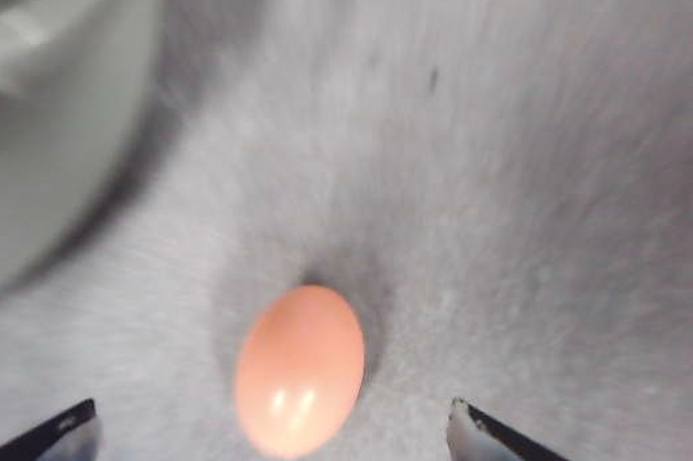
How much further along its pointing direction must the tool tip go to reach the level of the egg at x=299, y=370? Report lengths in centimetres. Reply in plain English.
Moving straight along its axis, the tool tip reaches the level of the egg at x=299, y=370 after 5.3 cm.

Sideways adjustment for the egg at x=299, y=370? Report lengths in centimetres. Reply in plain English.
For the fingers to line up with the egg at x=299, y=370, the hand should shift 0.8 cm to the right.

